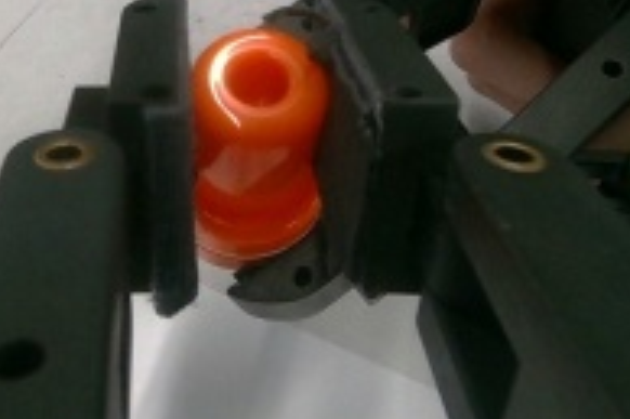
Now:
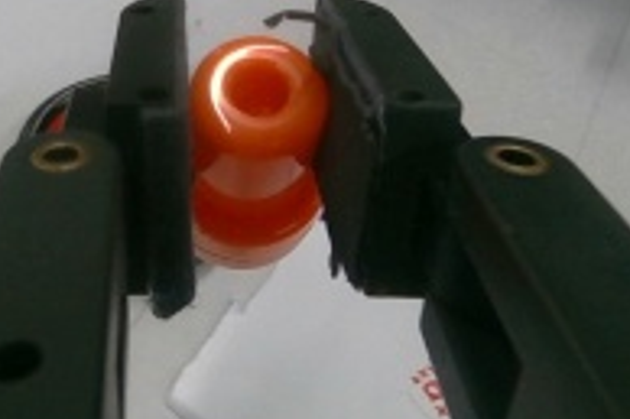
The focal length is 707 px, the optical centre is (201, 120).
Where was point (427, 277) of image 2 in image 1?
on the gripper
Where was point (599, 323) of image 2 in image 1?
on the gripper
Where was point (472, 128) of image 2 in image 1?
hidden
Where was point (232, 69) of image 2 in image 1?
moved
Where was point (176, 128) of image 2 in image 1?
on the gripper
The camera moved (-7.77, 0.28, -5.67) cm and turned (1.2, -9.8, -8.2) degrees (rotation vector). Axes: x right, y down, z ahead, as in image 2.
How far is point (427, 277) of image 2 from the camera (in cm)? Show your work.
In image 1: it moves with the camera, so can't triangulate
Estimated depth: about 8.7 cm
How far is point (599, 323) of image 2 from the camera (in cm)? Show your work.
In image 1: it moves with the camera, so can't triangulate
Estimated depth: about 5.5 cm
